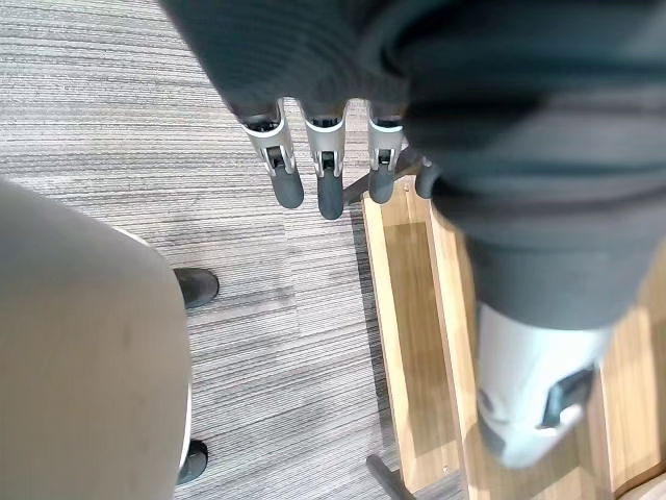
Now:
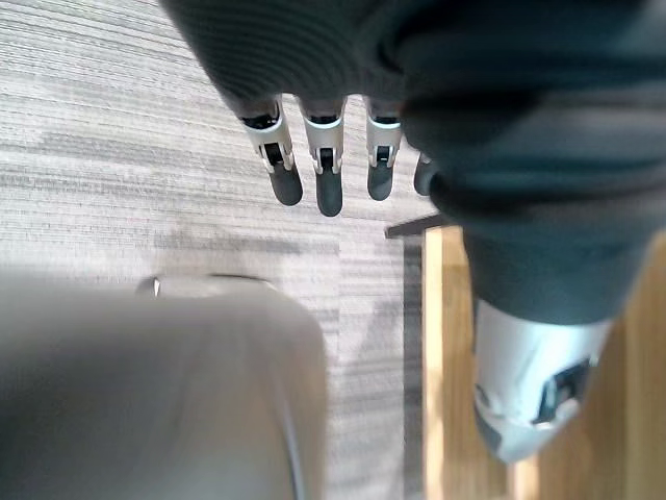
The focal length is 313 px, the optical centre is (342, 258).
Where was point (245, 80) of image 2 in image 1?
on the gripper
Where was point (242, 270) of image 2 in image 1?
[185, 263]
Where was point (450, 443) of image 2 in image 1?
[412, 391]
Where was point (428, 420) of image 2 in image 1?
[389, 373]
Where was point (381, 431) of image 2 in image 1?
[352, 392]
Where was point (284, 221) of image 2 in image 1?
[220, 208]
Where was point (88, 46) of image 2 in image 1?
out of view
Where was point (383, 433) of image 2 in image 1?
[355, 393]
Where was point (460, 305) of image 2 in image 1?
[404, 263]
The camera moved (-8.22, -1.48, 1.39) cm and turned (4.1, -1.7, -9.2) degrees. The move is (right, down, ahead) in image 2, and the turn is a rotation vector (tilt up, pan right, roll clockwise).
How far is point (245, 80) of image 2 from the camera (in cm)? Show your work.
Match in image 1: it moves with the camera, so can't triangulate
Depth by eye ≈ 7.5 cm
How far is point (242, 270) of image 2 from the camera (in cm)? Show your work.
Match in image 1: (185, 263)
Lens distortion: small
Corrected for the turn = (185, 263) rotated by (-4.1, 1.7, 9.2) degrees = (196, 261)
Parallax in x = 196 - 242 = -46 px
Pixels from centre = 196 - 342 = -146 px
Depth = (focal length * move right - pixels from centre * move ahead) / parallax = (313 * (-8.22) - (-146) * 1.39) / (-46) = (-2572.86 - (-202.94)) / (-46) = -2369.92 / (-46) = 51.5 cm
